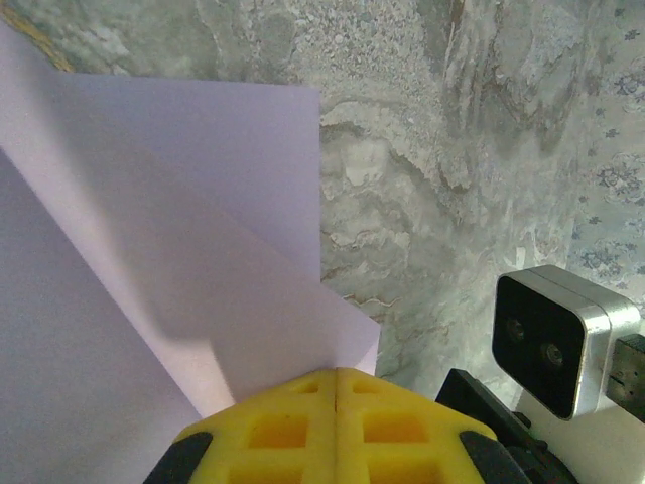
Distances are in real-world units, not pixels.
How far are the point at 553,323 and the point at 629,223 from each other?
1.655 ft

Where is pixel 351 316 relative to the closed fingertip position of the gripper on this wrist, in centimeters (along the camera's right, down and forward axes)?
(0.4, -1.7, 0.4)

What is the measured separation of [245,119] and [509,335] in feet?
0.418

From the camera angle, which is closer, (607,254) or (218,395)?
(218,395)

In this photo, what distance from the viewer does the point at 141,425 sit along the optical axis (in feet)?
0.286

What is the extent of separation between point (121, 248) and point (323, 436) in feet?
0.165

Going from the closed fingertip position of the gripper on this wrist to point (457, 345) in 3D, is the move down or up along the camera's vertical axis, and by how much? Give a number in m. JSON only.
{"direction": "down", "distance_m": 0.027}

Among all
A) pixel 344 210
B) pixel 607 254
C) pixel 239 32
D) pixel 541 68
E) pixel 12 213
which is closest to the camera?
pixel 12 213

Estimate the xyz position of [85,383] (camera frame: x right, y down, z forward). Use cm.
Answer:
(-4.7, 2.7, 7.6)

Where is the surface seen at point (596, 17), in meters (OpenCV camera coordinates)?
(0.245, -0.205, 0.356)

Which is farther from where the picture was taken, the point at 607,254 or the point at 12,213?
the point at 607,254

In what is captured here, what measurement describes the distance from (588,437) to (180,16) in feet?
0.591

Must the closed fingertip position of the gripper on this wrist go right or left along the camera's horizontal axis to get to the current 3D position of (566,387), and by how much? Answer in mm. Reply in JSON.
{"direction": "right", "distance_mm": 77}

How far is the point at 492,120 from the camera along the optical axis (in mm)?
213

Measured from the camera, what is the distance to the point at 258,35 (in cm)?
9.2

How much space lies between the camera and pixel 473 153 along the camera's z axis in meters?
0.201

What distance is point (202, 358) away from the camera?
9.1 cm

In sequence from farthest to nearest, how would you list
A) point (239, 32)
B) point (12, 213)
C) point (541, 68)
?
point (541, 68) > point (239, 32) > point (12, 213)

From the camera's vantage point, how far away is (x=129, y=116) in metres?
0.073

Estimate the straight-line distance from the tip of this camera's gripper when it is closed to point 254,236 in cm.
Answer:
4.2

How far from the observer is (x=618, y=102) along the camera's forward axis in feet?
1.628

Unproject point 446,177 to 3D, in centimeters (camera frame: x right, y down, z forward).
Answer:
(5.6, -3.0, 18.4)

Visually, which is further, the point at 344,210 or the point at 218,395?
the point at 344,210

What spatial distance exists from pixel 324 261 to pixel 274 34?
0.066m

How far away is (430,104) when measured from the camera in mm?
158

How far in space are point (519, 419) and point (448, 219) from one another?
9.3 centimetres

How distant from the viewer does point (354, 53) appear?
0.118m
